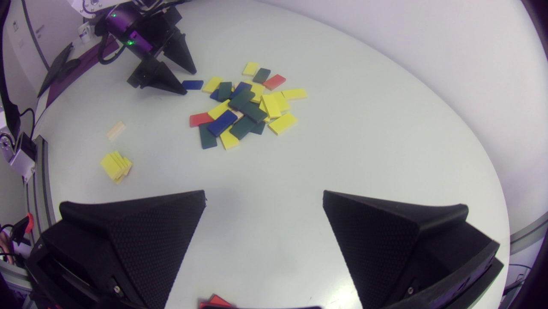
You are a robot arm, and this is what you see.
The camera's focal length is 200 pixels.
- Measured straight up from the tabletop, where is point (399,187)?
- 0.0 cm
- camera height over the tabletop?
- 22.9 cm
